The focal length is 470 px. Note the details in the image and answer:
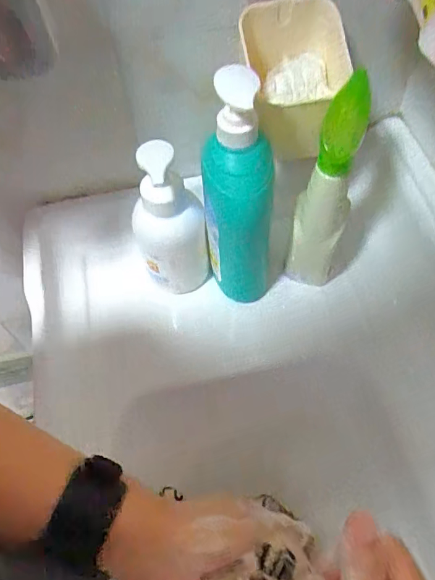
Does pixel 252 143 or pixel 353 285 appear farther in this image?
pixel 353 285

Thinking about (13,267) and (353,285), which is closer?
(353,285)

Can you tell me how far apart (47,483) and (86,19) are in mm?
291

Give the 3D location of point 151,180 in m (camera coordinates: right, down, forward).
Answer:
(-0.062, -0.102, 0.435)

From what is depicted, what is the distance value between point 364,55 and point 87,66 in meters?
0.314

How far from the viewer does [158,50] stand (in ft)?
1.199

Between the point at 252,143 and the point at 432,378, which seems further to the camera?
the point at 432,378

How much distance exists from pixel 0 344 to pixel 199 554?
703 millimetres

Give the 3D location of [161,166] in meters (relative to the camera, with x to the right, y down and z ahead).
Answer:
(-0.050, -0.111, 0.418)

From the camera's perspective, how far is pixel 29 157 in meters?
0.544

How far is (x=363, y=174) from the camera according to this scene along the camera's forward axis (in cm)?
58.7

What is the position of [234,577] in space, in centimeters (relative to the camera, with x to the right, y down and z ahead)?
(1.1, 18.5, 29.9)

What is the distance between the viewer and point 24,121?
1.566 ft

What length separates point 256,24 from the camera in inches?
16.57

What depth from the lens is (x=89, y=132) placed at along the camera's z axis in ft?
1.679

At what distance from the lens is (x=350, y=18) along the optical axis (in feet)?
1.546

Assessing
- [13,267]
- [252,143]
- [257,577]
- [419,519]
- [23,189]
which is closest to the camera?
[257,577]

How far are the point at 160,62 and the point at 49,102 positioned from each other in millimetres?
126

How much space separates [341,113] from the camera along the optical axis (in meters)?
0.385

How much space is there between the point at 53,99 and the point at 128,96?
70 millimetres

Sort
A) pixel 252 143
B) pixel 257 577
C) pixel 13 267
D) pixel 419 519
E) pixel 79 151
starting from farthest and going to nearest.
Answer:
pixel 13 267 → pixel 79 151 → pixel 419 519 → pixel 252 143 → pixel 257 577

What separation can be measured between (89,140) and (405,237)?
0.375m

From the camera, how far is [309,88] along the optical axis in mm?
457
